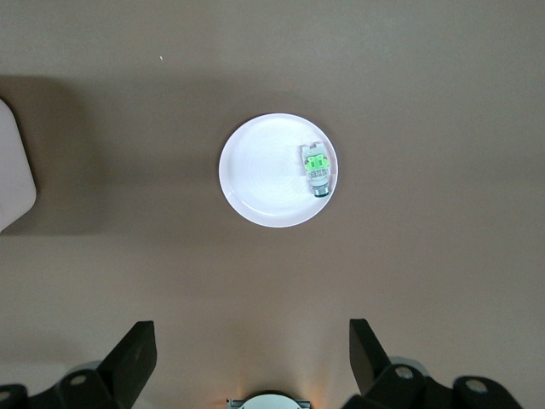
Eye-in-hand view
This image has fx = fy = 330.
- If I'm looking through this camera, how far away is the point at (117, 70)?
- The point at (117, 70) sits about 46.9 cm away.
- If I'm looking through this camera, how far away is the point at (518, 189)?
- The point at (518, 189) sits about 54.3 cm away.
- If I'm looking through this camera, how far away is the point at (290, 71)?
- The point at (290, 71) sits about 47.1 cm away.
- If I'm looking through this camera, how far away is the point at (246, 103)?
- The point at (246, 103) sits about 48.8 cm away.
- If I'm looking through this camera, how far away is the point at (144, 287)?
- The point at (144, 287) sits about 61.5 cm away.
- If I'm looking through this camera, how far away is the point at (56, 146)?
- The point at (56, 146) sits about 51.1 cm away.
